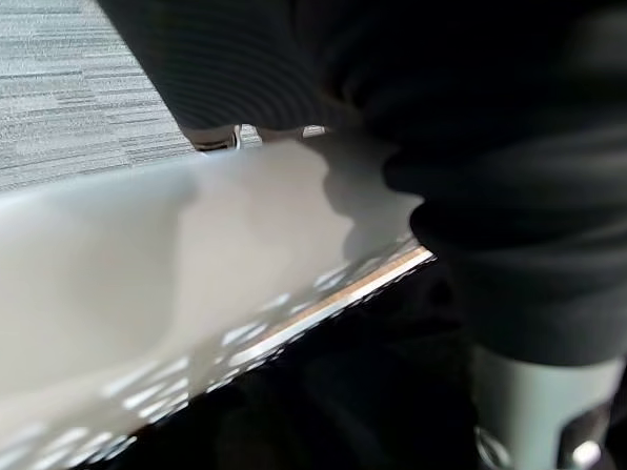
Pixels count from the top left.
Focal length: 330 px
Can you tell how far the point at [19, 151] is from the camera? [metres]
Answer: ~0.553 metres.
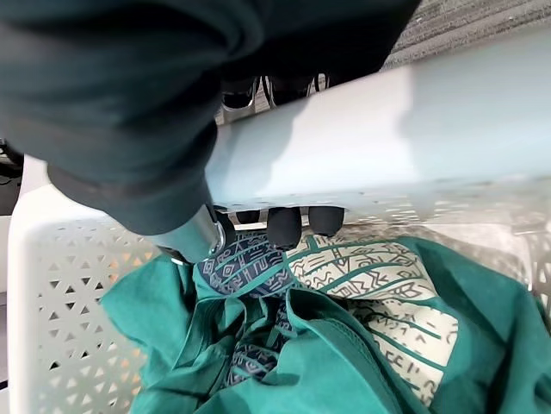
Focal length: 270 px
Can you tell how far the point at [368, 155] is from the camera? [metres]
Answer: ~0.061 metres.
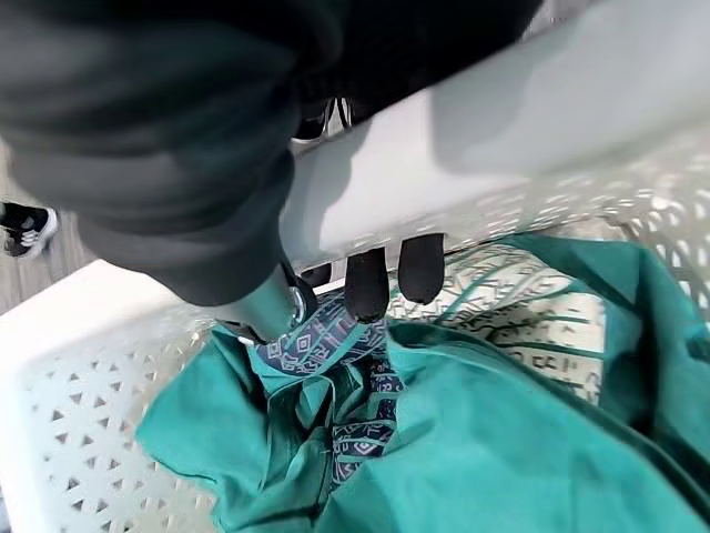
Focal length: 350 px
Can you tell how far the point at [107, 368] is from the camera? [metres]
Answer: ~0.173 metres.
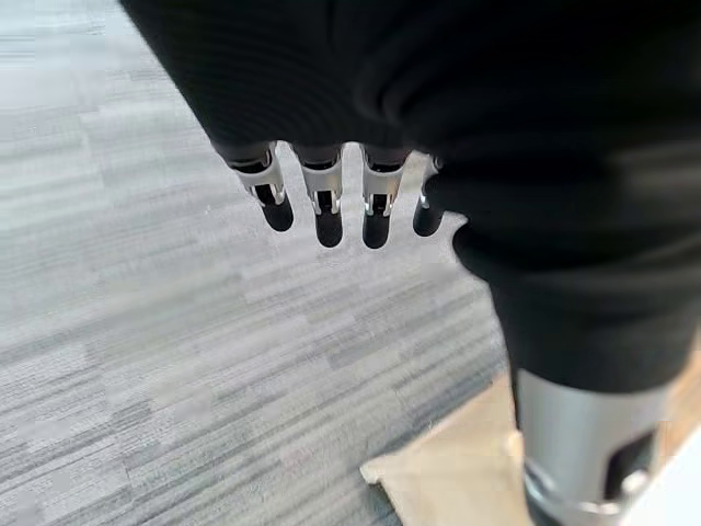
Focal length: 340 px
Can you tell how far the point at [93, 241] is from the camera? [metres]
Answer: ~0.604 metres.
